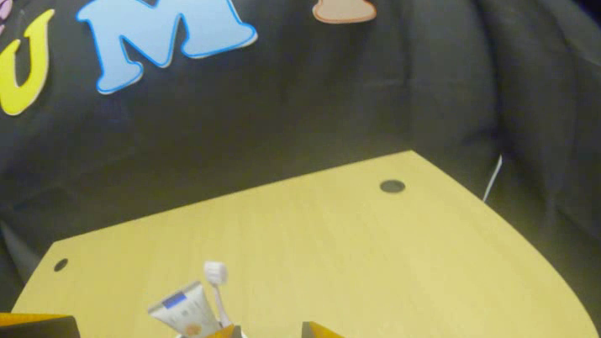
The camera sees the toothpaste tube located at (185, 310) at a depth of 143mm.
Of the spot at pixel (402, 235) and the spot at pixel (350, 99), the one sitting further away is the spot at pixel (350, 99).
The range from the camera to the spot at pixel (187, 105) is 527mm.
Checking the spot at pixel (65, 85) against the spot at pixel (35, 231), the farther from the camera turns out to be the spot at pixel (35, 231).
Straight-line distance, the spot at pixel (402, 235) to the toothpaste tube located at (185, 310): 345mm.
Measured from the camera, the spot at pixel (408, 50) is 548mm away.
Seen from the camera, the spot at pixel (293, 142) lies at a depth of 625mm.
